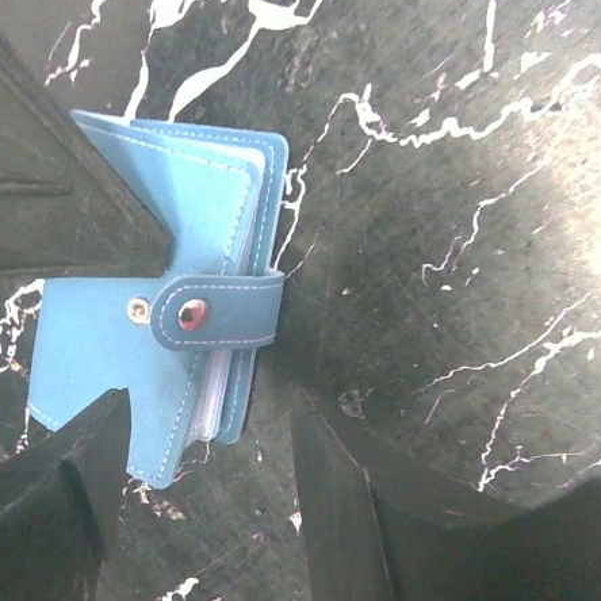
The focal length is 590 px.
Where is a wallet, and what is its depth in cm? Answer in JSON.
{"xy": [114, 349], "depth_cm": 18.4}
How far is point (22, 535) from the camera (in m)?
0.067
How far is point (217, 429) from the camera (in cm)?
19.8
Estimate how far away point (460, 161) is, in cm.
16.3
